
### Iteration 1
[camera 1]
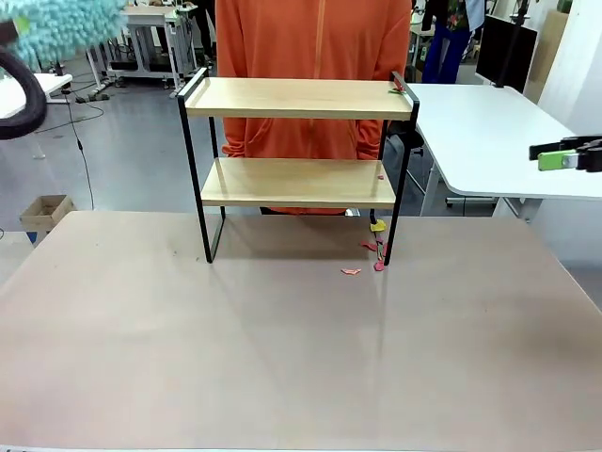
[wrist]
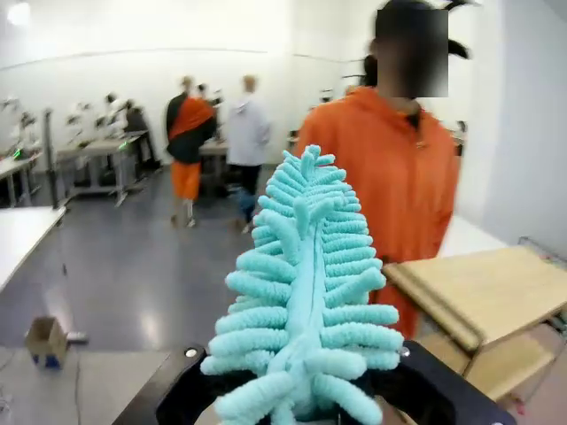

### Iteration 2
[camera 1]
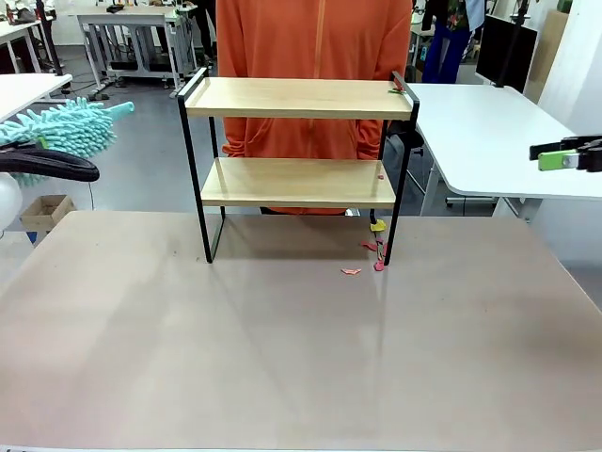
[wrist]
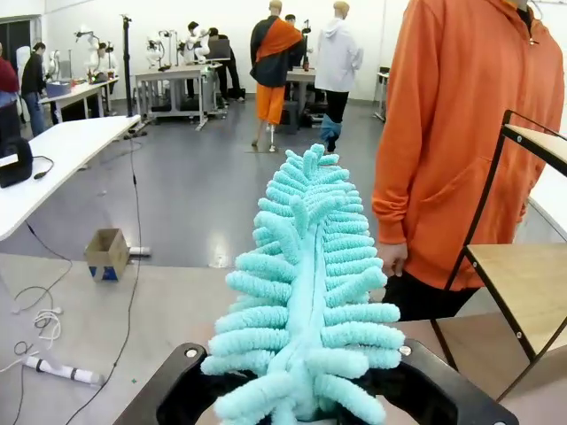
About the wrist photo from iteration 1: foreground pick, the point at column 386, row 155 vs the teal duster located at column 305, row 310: The teal duster located at column 305, row 310.
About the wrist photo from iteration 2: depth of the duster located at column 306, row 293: 11.7 cm.
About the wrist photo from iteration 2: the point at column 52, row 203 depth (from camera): 244.5 cm.
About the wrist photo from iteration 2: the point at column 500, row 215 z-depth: 63.3 cm.
